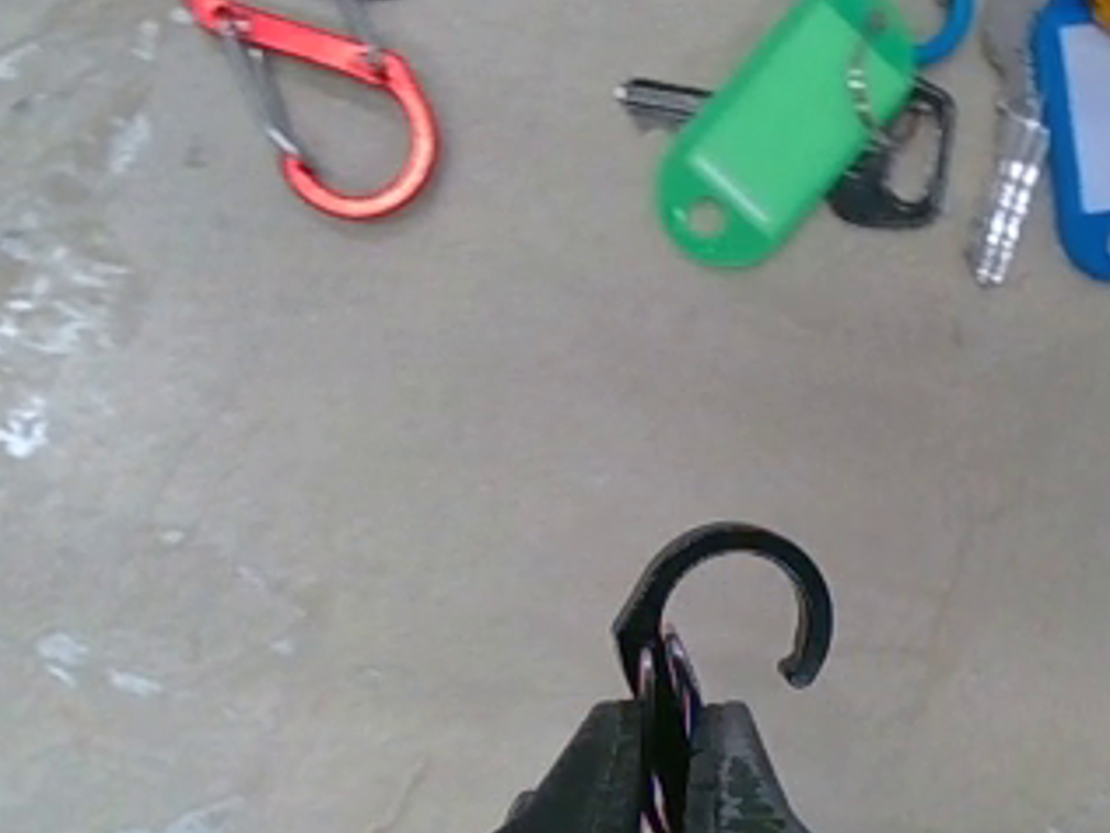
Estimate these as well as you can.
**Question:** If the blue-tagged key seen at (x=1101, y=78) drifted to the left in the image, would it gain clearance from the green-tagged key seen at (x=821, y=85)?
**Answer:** no

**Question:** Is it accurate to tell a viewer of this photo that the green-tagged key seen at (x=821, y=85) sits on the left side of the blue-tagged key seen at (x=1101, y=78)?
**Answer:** yes

